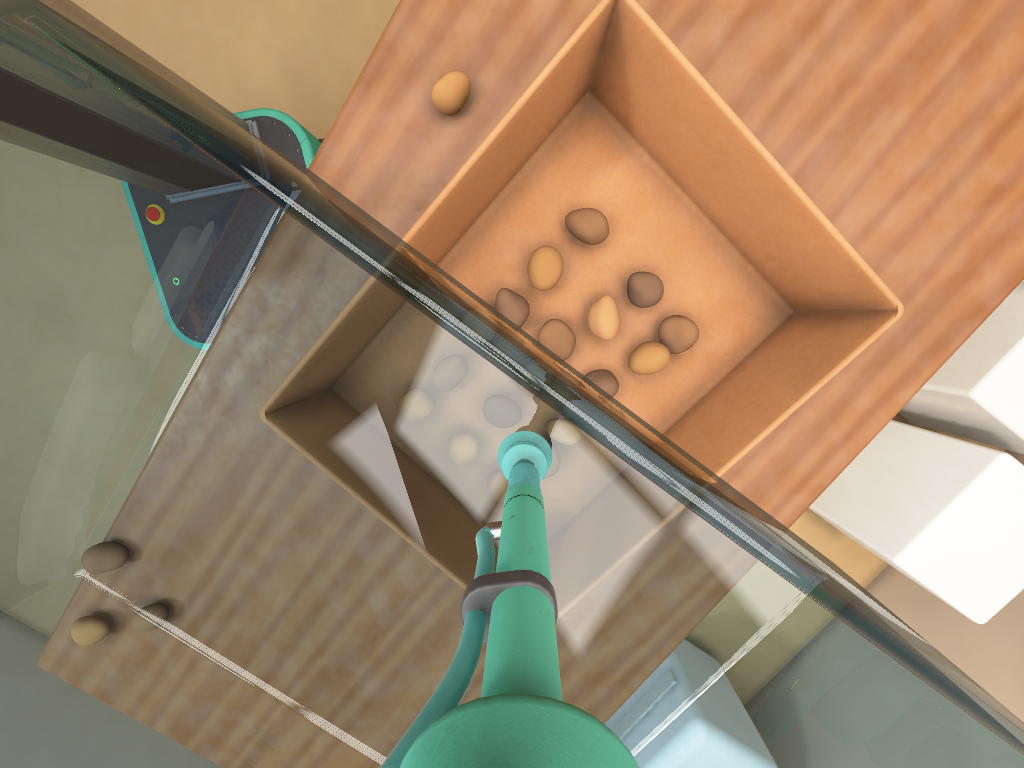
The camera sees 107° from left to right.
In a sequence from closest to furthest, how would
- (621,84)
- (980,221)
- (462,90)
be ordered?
(621,84) → (462,90) → (980,221)

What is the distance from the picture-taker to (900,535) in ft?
3.067

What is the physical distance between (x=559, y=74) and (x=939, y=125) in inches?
20.52

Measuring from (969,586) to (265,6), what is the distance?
2.406 meters

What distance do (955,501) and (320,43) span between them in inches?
80.54

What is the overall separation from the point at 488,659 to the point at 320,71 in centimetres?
153.3

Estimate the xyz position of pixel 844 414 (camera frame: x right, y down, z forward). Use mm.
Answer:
(492, 45, 562)

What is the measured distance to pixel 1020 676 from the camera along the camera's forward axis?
98.5 cm

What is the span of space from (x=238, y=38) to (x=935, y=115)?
63.87 inches

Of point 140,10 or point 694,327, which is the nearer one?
point 694,327

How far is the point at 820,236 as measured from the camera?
382 millimetres

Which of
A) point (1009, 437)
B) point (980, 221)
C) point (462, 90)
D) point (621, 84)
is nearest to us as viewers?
point (621, 84)

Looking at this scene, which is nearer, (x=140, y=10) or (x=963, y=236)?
(x=963, y=236)

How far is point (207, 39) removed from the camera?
1112 millimetres

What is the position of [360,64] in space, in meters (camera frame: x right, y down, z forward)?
(-0.444, -0.937, 1.114)

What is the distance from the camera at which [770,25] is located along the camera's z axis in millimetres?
475

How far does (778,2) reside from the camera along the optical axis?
47.0 centimetres

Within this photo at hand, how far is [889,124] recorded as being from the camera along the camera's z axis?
0.491m

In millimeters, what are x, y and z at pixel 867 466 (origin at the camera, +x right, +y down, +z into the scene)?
(1032, 240, 1103)

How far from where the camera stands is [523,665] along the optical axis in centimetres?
8.2

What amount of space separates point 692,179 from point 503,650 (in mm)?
540

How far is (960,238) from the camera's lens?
514 millimetres
